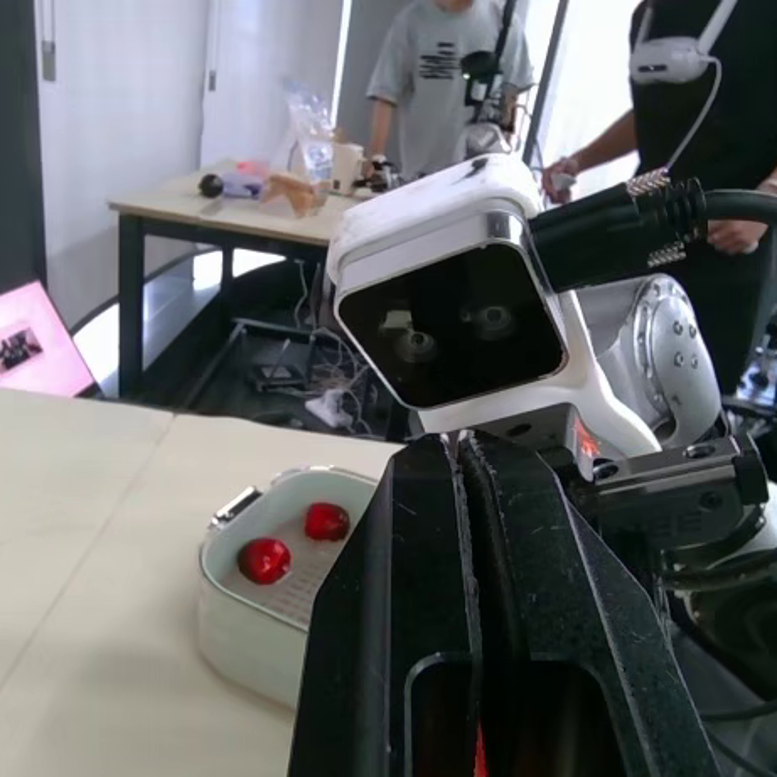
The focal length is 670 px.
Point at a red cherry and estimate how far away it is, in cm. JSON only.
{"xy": [265, 557], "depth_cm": 39.6}
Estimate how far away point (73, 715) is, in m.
0.341
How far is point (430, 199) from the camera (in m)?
0.132
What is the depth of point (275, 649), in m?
0.335
